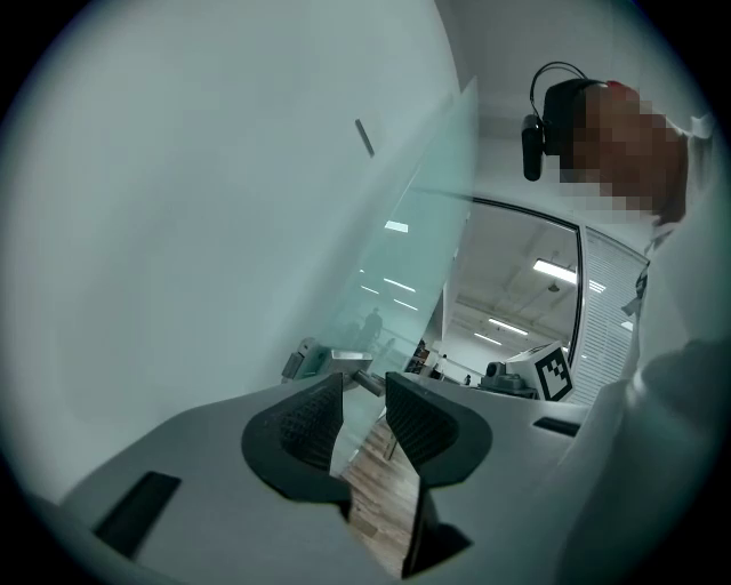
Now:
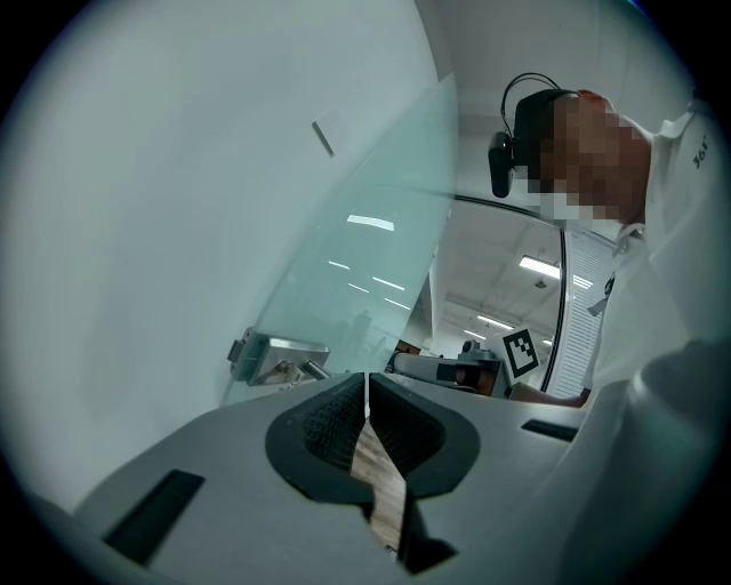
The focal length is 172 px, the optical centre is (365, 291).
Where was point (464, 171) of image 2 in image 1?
[483, 174]
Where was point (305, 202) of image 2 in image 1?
[347, 203]
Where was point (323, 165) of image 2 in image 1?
[364, 164]
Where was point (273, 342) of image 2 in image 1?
[333, 354]
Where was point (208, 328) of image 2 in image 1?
[243, 336]
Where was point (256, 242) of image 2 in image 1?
[299, 243]
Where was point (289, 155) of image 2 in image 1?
[334, 152]
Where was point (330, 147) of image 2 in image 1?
[371, 147]
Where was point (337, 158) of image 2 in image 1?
[376, 158]
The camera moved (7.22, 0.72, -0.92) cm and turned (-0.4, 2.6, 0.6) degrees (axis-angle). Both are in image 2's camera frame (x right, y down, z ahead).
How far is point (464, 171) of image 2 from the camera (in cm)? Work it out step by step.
Match in image 1: (483, 174)
Lens distortion: too large to triangulate
Estimated depth ≈ 115.0 cm
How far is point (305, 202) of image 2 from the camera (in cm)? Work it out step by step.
Match in image 1: (347, 203)
Lens distortion: too large to triangulate
Estimated depth ≈ 32.3 cm
